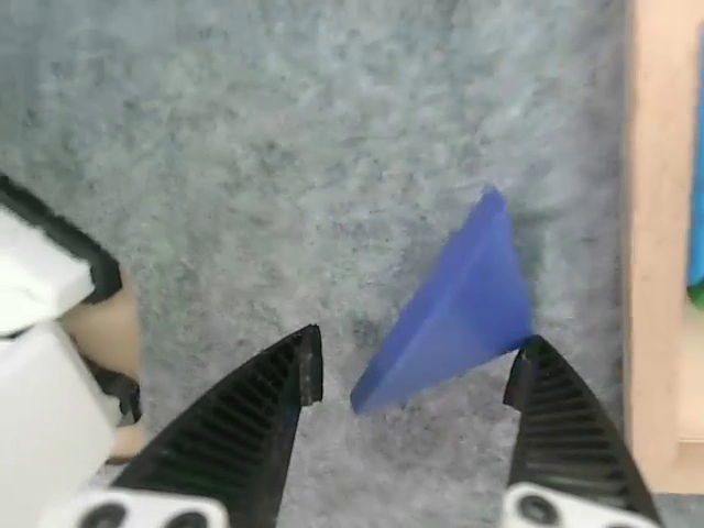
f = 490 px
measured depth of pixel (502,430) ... 13.9 centimetres
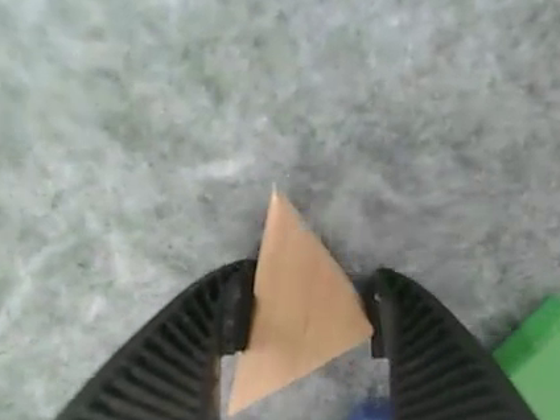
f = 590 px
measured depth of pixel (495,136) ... 10.8 centimetres
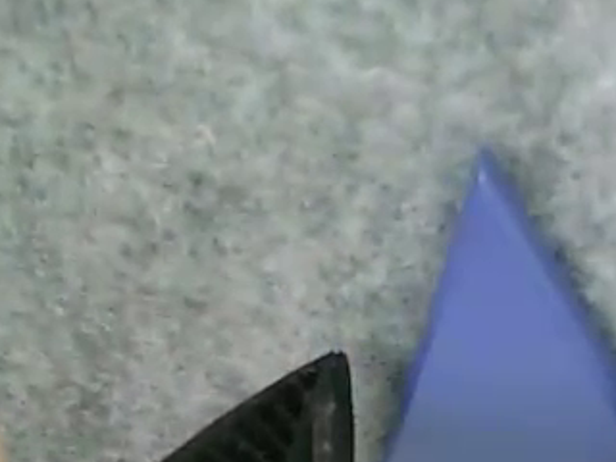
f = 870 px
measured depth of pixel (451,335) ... 10.6 centimetres
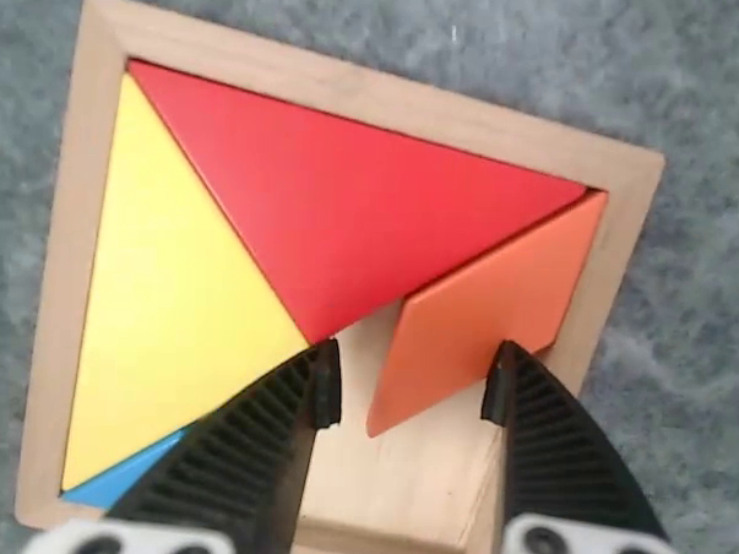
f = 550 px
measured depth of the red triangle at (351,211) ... 11.5 centimetres
